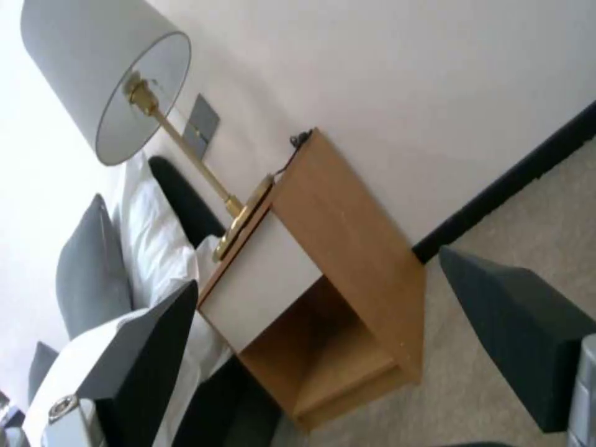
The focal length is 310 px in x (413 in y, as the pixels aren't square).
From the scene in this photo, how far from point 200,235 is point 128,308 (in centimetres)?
28.3

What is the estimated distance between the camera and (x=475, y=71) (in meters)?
0.651

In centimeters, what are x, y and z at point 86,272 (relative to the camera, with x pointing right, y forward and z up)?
(-62.6, 89.0, -11.9)

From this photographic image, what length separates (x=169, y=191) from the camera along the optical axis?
1063 millimetres

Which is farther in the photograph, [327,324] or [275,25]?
[327,324]

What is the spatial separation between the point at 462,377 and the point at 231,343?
0.537 metres

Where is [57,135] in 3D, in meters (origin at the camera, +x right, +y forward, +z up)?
(-0.916, 1.142, 0.236)

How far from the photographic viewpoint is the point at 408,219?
838 millimetres

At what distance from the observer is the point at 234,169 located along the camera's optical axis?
999mm

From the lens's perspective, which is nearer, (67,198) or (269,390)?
(269,390)

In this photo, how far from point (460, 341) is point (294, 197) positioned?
0.395 meters

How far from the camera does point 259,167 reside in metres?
0.958

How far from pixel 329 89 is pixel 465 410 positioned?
0.600m

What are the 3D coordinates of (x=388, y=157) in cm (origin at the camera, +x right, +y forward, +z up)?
(23.6, 79.4, 12.0)

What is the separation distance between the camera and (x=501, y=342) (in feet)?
0.310

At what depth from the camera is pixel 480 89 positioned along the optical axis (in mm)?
660

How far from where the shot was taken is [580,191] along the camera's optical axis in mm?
567

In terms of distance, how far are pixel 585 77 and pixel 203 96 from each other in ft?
3.032

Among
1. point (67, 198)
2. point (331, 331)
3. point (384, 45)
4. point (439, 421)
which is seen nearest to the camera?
point (439, 421)

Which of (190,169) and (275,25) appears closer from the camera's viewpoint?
(275,25)

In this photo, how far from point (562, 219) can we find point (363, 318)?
0.397 meters

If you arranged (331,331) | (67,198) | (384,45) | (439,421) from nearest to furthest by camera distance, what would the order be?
(439,421), (384,45), (331,331), (67,198)

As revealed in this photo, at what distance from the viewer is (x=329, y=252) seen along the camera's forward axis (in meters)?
0.633
